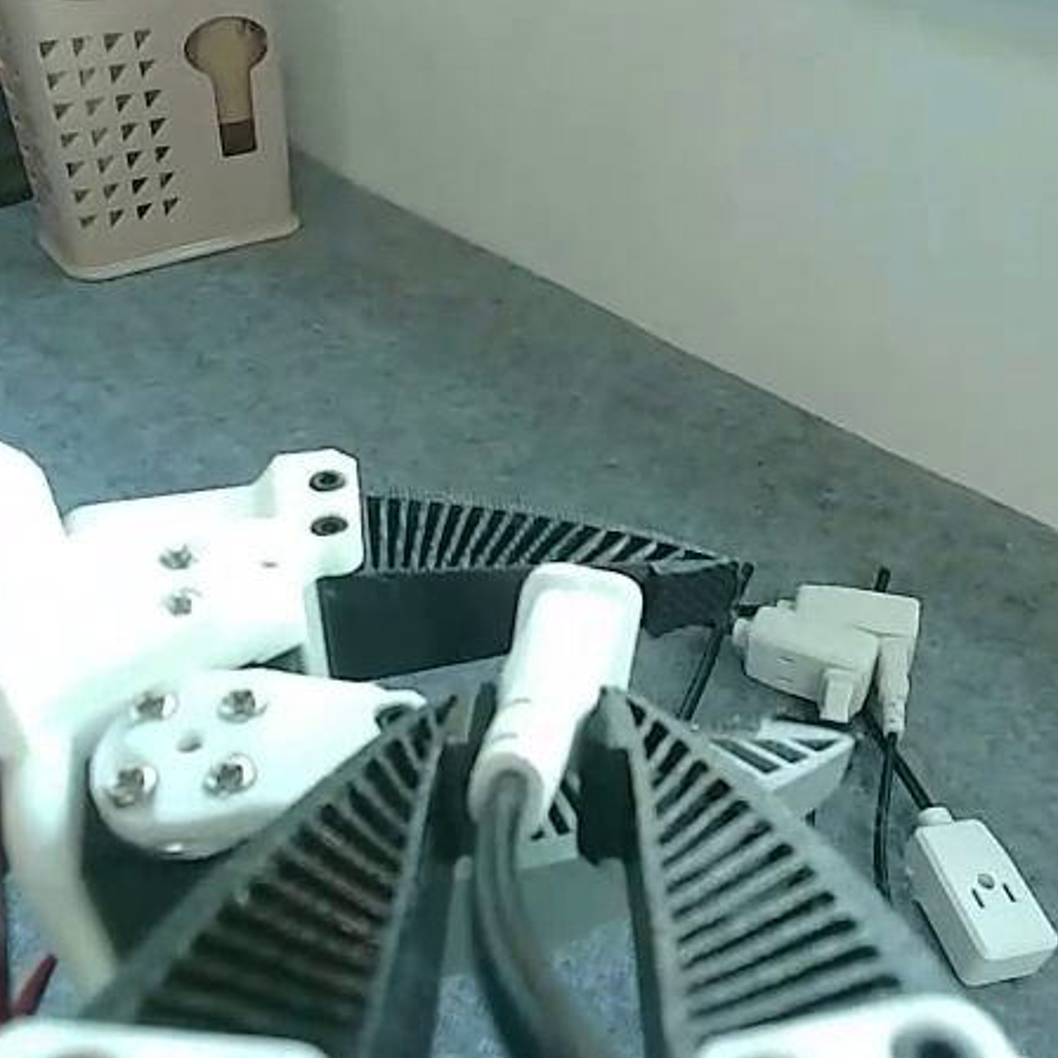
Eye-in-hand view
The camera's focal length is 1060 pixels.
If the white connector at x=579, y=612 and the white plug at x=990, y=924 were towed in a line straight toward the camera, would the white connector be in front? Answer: yes
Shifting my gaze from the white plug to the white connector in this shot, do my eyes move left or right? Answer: left
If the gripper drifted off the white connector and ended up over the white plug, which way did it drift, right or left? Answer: right
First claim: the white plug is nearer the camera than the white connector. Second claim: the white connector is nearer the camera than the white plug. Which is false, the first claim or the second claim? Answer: the first claim
